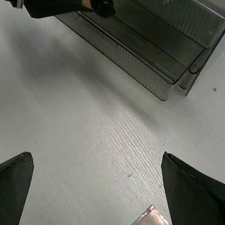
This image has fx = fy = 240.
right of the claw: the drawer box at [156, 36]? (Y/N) Y
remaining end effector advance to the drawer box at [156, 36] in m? approximately 0.254 m
